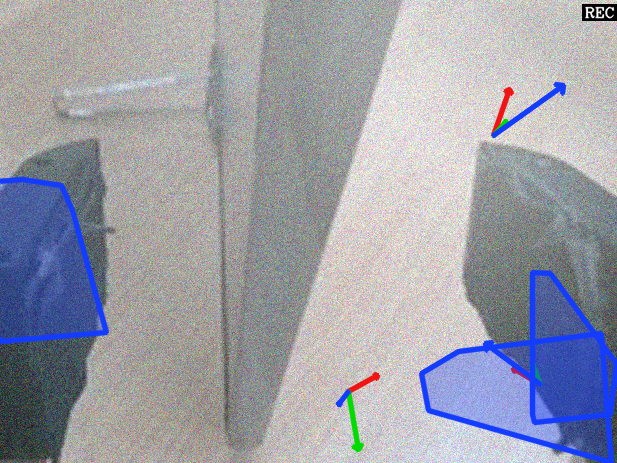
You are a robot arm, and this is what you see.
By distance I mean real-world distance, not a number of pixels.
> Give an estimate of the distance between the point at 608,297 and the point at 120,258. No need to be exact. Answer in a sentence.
In the real scene, the point at 608,297 and the point at 120,258 are separated by 22 centimetres, point to point.
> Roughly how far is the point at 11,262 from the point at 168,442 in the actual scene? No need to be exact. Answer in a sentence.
As the crow flies, the point at 11,262 to the point at 168,442 is 20 centimetres.
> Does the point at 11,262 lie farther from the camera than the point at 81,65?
no
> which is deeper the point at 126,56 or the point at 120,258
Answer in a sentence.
Of the pair the point at 126,56 and the point at 120,258, the one farther out is the point at 126,56.
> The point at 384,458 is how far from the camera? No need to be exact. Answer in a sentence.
The point at 384,458 sits 29 centimetres from the camera.
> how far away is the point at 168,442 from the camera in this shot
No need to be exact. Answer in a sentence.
The point at 168,442 sits 25 centimetres from the camera.
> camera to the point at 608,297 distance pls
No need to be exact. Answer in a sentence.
The scene depth at the point at 608,297 is 8 centimetres.
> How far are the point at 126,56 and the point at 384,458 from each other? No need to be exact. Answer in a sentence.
Measured in 3D, the distance from the point at 126,56 to the point at 384,458 is 21 centimetres.
